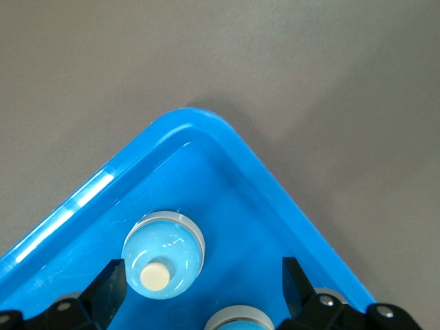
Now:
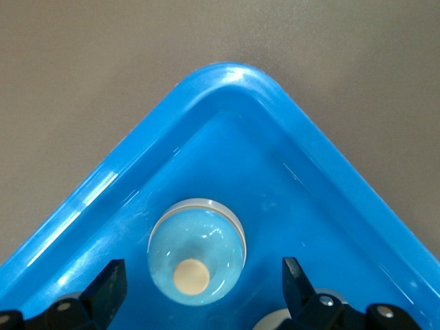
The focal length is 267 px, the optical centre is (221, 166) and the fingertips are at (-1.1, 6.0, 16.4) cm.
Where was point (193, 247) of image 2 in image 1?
[159, 252]
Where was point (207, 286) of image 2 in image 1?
[168, 284]
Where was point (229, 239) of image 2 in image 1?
[189, 247]
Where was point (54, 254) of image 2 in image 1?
[42, 253]
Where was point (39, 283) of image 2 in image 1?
[26, 277]
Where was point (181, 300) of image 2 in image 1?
[147, 294]
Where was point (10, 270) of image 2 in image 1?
[2, 267]
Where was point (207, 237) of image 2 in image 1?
[171, 245]
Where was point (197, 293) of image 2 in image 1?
[160, 289]
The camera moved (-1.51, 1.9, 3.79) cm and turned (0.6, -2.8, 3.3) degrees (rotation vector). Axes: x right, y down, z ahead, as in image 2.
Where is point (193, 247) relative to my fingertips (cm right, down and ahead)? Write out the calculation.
Same point in image 1: (159, 252)
Lens distortion: small
Without the rotation = (159, 252) rotated by (-0.6, 2.8, -3.3) degrees = (177, 257)
Parallax in x = 177 - 193 = -16 px
Pixels from centre = 177 - 221 = -44 px
Depth = (focal length * move right - pixels from centre * move ahead) / parallax = (267 * (-1.51) - (-44) * 3.79) / (-16) = (-403.17 - (-166.76)) / (-16) = -236.41 / (-16) = 14.8 cm
Right of the camera = (x - centre x) * depth / focal length = (193 - 221) * 14.8 / 267 = -1.6 cm
Down from the camera = (y - centre y) * depth / focal length = (247 - 166) * 14.8 / 267 = 4.5 cm
Offset = (right, down, depth) - fingertips = (-1.6, 4.5, 14.8) - (-1.1, 6.0, 16.4) = (-0.5, -1.5, -1.6) cm
Between the fingers? maybe
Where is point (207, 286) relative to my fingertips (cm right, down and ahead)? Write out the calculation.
Same point in image 1: (168, 284)
Lens distortion: small
Without the rotation = (168, 284) rotated by (-0.6, 2.8, -3.3) degrees = (188, 289)
Parallax in x = 188 - 207 = -19 px
Pixels from centre = 188 - 221 = -33 px
Depth = (focal length * move right - pixels from centre * move ahead) / parallax = (267 * (-1.51) - (-33) * 3.79) / (-19) = (-403.17 - (-125.07)) / (-19) = -278.1 / (-19) = 14.6 cm
Right of the camera = (x - centre x) * depth / focal length = (207 - 221) * 14.6 / 267 = -0.8 cm
Down from the camera = (y - centre y) * depth / focal length = (286 - 166) * 14.6 / 267 = 6.6 cm
Offset = (right, down, depth) - fingertips = (-0.8, 6.6, 14.6) - (-1.1, 6.0, 16.4) = (0.3, 0.6, -1.8) cm
Between the fingers? yes
